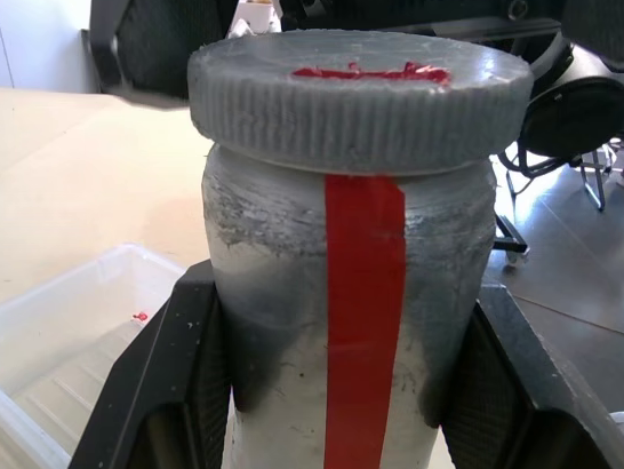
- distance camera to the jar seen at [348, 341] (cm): 6.3
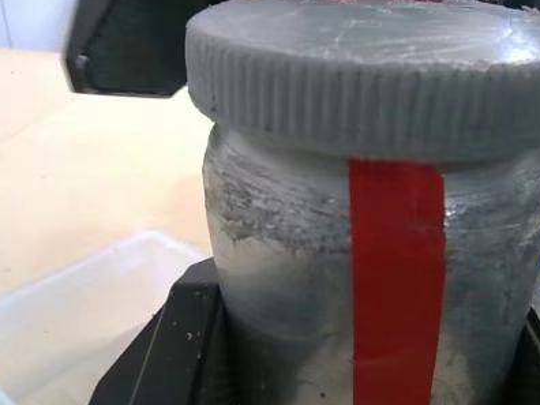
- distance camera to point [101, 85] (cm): 9.6
